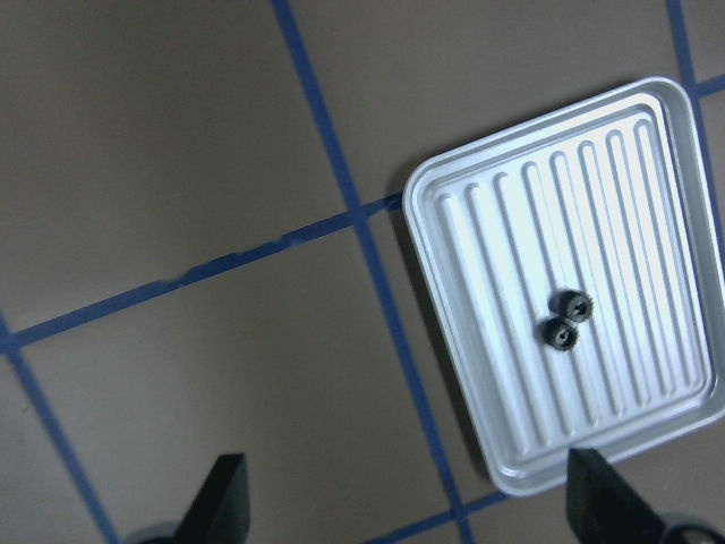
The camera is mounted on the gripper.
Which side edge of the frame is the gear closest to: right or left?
right

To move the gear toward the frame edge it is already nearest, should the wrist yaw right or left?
left

